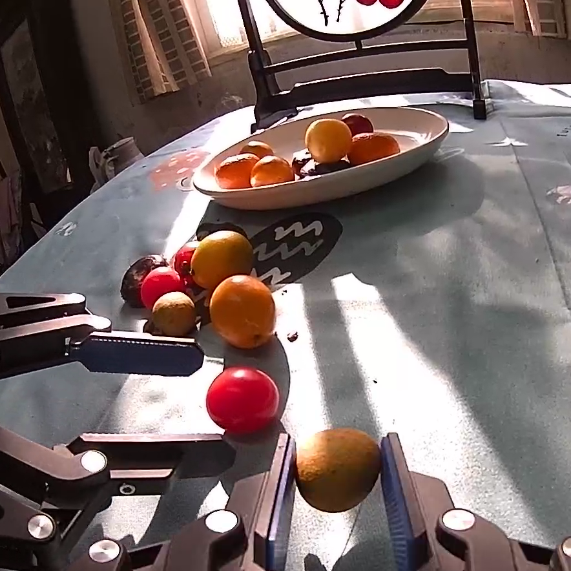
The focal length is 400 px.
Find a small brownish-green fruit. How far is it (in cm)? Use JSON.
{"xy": [337, 468], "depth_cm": 10.7}
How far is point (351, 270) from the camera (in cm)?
23.7
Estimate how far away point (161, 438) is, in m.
0.116
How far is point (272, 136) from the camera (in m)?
0.442
